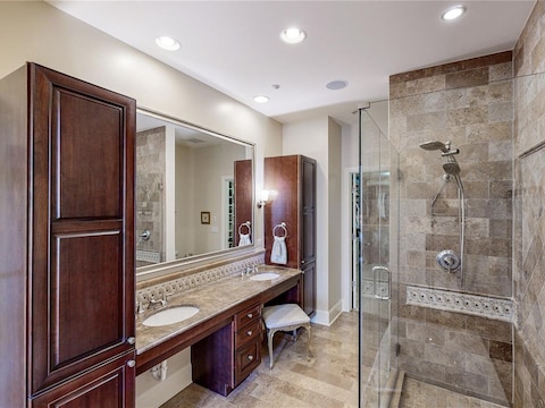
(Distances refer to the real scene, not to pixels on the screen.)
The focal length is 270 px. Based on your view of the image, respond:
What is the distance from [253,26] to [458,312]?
2690mm

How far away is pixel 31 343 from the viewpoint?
3.70ft

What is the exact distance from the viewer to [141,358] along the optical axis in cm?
156

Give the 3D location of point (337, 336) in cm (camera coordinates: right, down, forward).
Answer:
(82, 163, 325)

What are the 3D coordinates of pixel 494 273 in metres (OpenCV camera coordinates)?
(1.76, 0.55, 2.00)

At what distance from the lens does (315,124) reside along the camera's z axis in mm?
3636

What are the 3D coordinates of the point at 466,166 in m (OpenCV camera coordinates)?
(1.60, -0.31, 2.10)

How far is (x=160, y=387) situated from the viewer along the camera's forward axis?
87.8 inches

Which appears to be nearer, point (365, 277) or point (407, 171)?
point (365, 277)

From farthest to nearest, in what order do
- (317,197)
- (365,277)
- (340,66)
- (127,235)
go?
(317,197) → (340,66) → (365,277) → (127,235)

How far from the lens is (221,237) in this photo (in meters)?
2.93

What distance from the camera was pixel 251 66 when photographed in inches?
90.8

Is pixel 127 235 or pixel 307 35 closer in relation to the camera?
pixel 127 235

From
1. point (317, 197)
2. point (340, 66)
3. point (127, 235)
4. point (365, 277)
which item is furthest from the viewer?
point (317, 197)

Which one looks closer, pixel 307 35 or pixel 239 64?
pixel 307 35

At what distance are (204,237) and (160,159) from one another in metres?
0.86

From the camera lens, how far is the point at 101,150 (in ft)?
4.38

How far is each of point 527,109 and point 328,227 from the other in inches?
93.1

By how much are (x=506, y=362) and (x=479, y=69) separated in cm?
232

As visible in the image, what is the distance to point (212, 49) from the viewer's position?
207cm

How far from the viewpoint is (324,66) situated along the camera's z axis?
2255 mm

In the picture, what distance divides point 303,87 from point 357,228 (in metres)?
1.52

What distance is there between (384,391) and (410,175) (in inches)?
69.3
